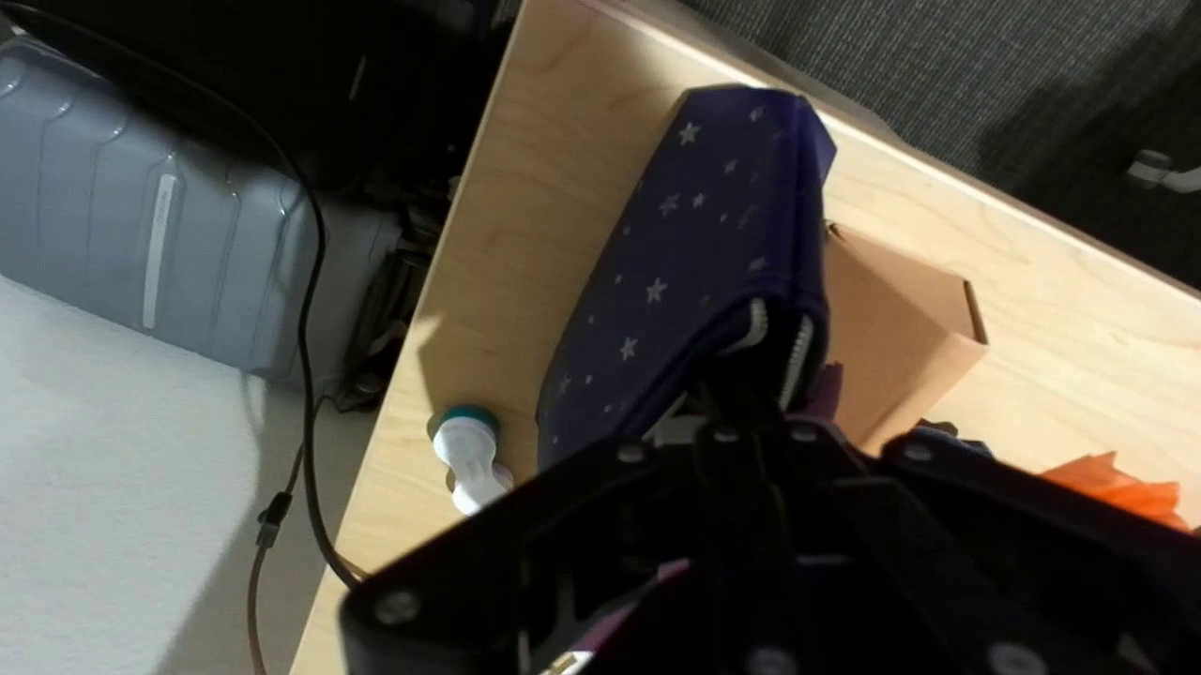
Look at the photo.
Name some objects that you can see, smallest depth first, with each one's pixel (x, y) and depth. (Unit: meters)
1. brown cardboard box: [904, 330]; 0.233 m
2. gray suitcase: [108, 210]; 0.878 m

